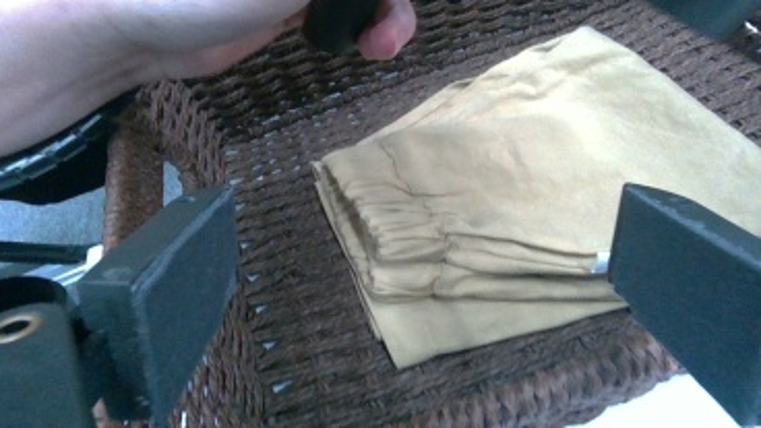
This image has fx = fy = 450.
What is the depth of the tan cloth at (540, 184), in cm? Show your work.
Actual span ≈ 21.9 cm
Opposite edges: (342, 242), (732, 130)
Span in pixels = √((732 - 342)² + (242 - 130)²) = 406 px
Distance = focal length × actual span / span in pixels = 450 × 21.9 / 406 = 24.3 cm
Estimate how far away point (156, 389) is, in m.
0.06
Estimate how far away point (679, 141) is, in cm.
24.8
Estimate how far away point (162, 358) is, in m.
0.06
